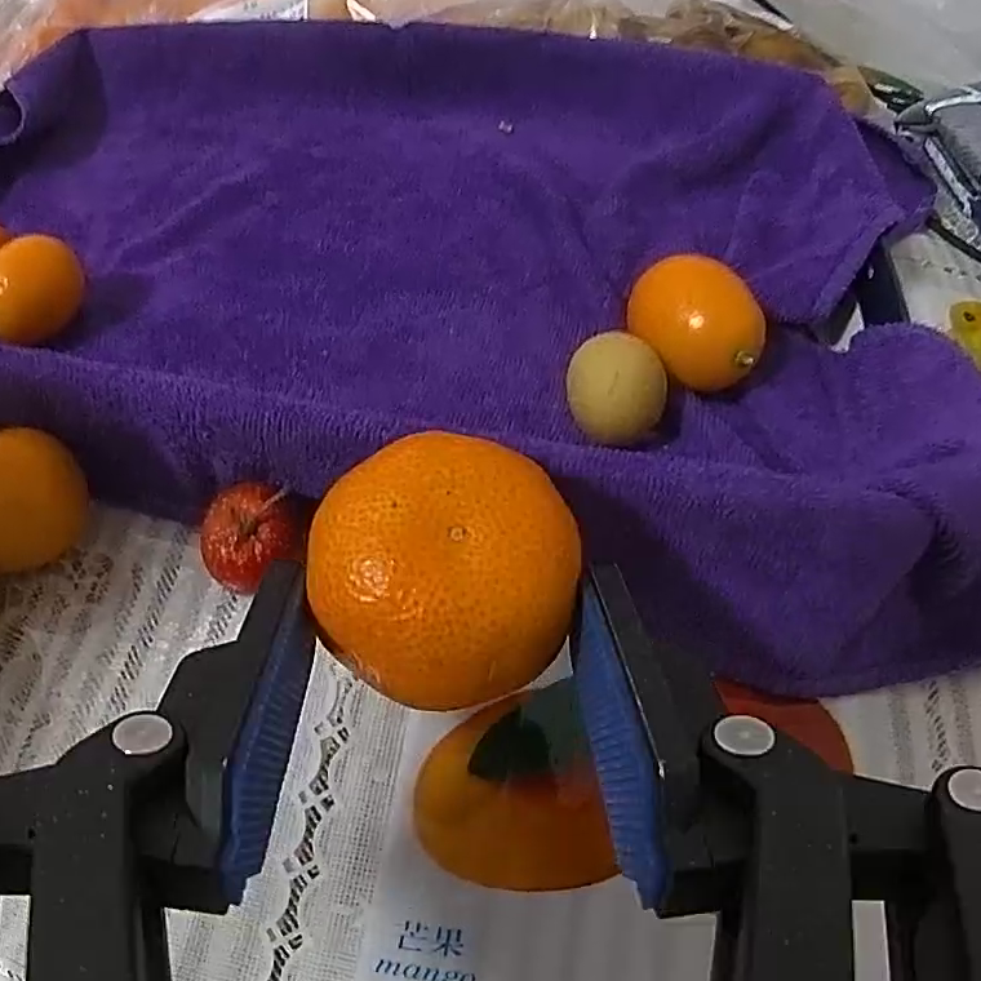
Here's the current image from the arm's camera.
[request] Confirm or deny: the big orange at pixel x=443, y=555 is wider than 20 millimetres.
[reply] yep
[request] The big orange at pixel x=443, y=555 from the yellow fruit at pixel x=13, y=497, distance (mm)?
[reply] Close to 102 millimetres.
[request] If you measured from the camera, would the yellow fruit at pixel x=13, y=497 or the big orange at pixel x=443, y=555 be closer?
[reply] It looks like the big orange is nearer.
